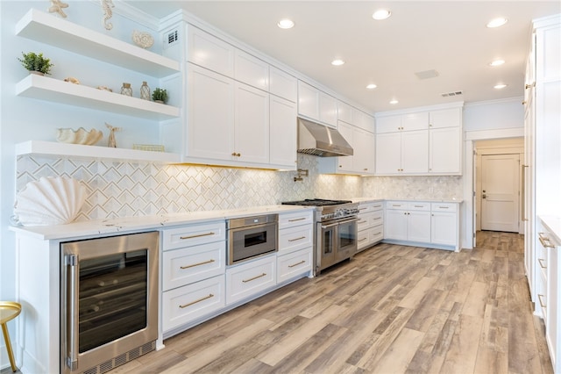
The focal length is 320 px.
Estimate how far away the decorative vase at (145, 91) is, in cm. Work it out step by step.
Edge pixels: (145, 81), (146, 100)
True span ≈ 15.8 cm
Span in pixels = √((146 - 145)² + (100 - 81)²) = 19 px
Distance = focal length · true span / span in pixels = 320 · 15.8 / 19 = 266.1 cm
